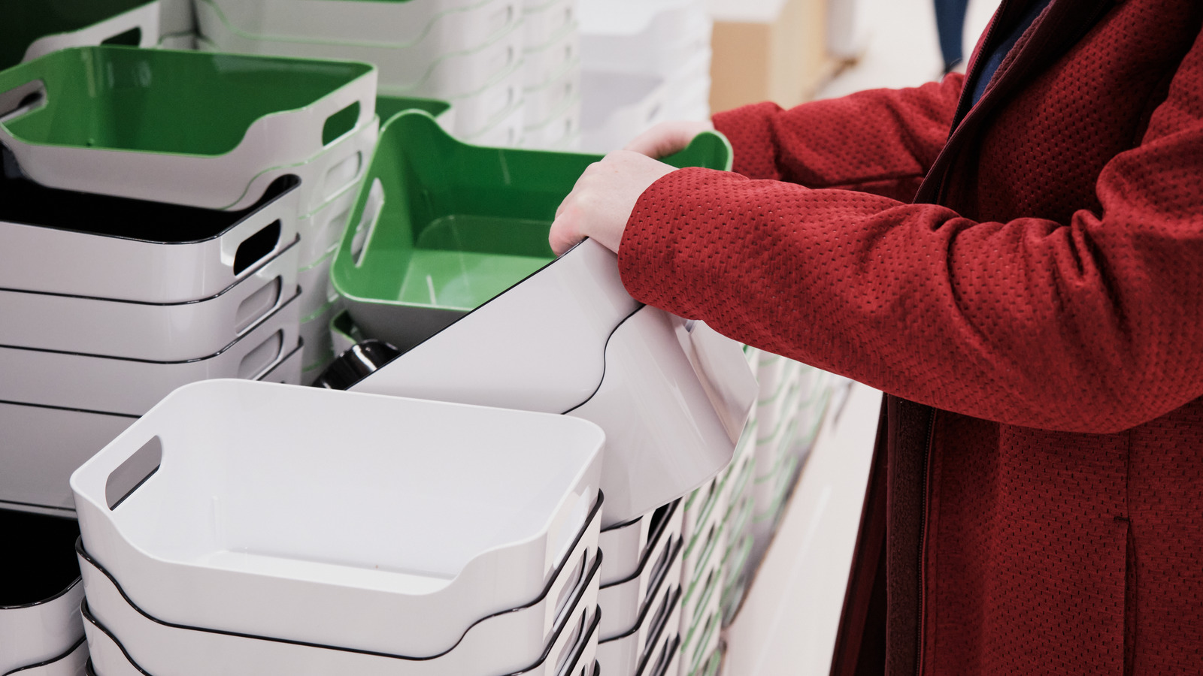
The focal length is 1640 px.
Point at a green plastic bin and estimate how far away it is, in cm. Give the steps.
Location: (457, 223)
Endpoints: (331, 277), (713, 132)
Span in the image = √((713 − 331)² + (277 − 132)²) = 409 px
Physical span ≈ 30.9 cm
Depth = focal length × physical span / span in the image = 1640 × 30.9 / 409 = 123.9 cm
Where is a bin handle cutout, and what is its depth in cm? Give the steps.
Location: (367, 221)
Endpoints: (355, 266), (379, 179)
Span in the image = √((379 − 355)² + (266 − 179)²) = 90 px
Physical span ≈ 6.6 cm
Depth = focal length × physical span / span in the image = 1640 × 6.6 / 90 = 120.3 cm
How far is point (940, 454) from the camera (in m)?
1.037
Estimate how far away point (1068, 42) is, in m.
0.933
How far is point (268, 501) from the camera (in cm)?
97.3
